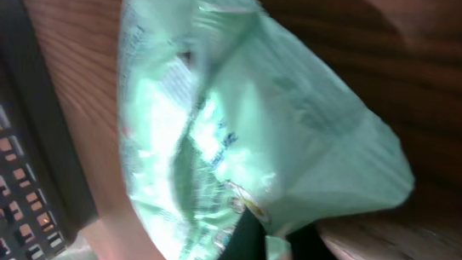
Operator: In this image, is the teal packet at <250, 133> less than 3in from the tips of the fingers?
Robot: Yep.
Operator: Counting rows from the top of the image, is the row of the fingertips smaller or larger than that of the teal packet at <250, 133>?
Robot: Larger.
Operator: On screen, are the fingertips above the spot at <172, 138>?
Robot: Nope.
